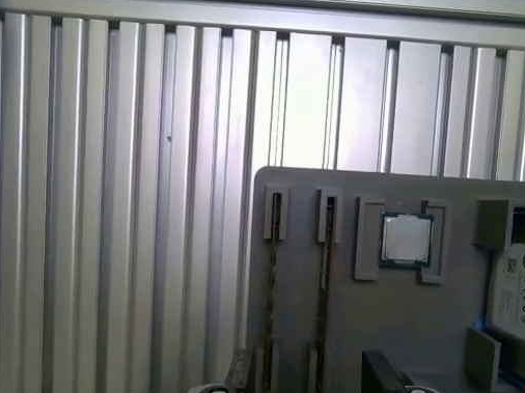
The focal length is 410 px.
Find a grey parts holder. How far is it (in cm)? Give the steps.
Pixel: (411, 313)
Opposite edges: (249, 304), (479, 317)
Size in pixels = √((479 − 249)² + (317 − 304)²) = 230 px
Actual size ≈ 16.7 cm
Distance from the camera = focal length × actual size / size in pixels = 410 × 16.7 / 230 = 29.8 cm
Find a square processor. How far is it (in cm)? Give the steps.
Pixel: (405, 232)
Opposite edges: (404, 265), (408, 213)
Size in pixels = √((408 − 404)² + (265 − 213)²) = 52 px
Actual size ≈ 3.6 cm
Distance from the camera = focal length × actual size / size in pixels = 410 × 3.6 / 52 = 28.4 cm
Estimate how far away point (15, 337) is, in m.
0.298
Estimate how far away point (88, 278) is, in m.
0.296
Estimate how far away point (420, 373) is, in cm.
29.9
